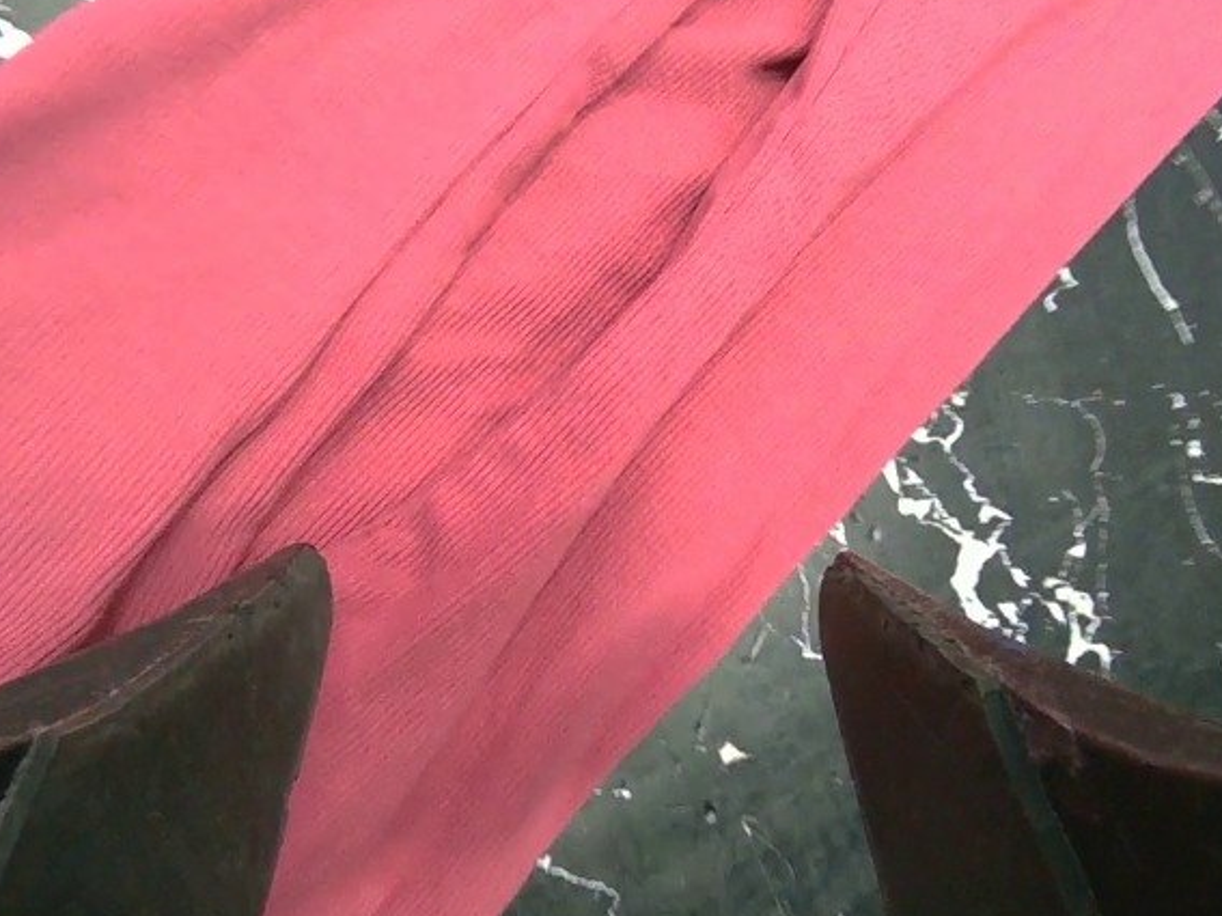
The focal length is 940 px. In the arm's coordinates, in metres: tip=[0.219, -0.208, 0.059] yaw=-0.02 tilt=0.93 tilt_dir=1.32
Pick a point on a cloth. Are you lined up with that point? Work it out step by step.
Cloth: pixel (466, 257)
Going straight down, the gripper lands at: (536, 557)
Gap right in the picture ≈ -0.011 m
Gap up in the picture ≈ 0.058 m
Picture right, in the arm's axes = (cos(yaw), sin(yaw)) = (cos(-0.02), sin(-0.02)) = (1.000, -0.020)
Picture up, in the arm's axes = (-sin(yaw), cos(yaw)) = (0.020, 1.000)
Move = gap right × picture right + gap up × picture up = -0.011 × (1.000, -0.020) + 0.058 × (0.020, 1.000) = (-0.010, 0.058) m
Goal = tip + move = (0.219, -0.208) + (-0.010, 0.058) = (0.209, -0.150) m
Length of the move = √((-0.010)² + 0.058²) = 0.059 m
Lined up (within 0.02 m)? 0.059 ≥ 0.02, so no
